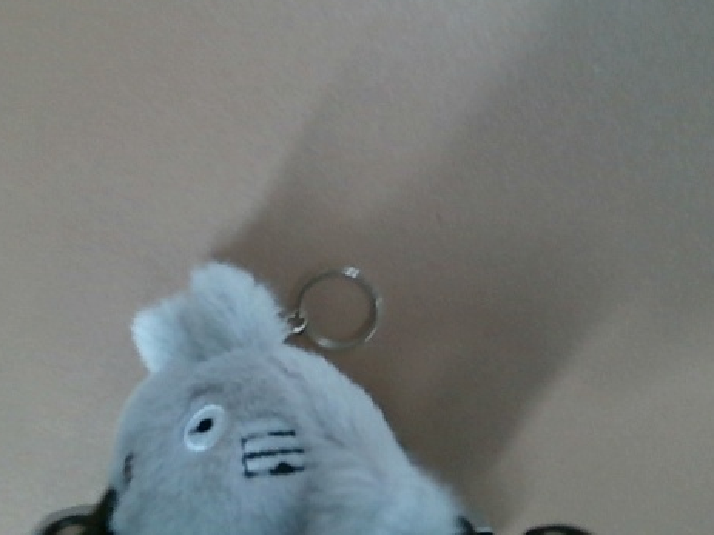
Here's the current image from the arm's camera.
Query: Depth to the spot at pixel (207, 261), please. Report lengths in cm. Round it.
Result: 18 cm
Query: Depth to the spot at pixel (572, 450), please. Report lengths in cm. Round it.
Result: 18 cm
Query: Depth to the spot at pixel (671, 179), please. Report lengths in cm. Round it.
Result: 16 cm
